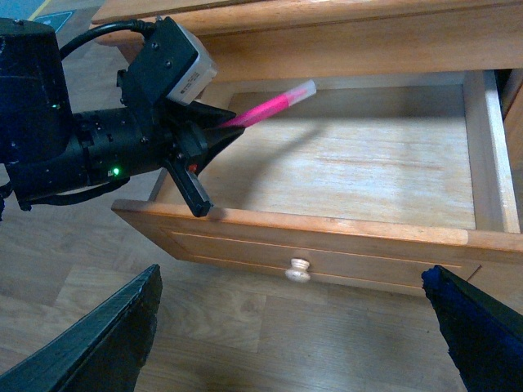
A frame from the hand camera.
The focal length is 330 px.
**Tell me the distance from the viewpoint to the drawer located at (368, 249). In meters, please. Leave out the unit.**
0.264

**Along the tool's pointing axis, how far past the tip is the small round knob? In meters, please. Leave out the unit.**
0.162

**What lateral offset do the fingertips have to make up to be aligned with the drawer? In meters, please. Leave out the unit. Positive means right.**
0.078

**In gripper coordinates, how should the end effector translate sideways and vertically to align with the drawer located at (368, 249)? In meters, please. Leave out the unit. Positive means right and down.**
(0.078, 0.097)

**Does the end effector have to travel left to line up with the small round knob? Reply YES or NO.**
NO

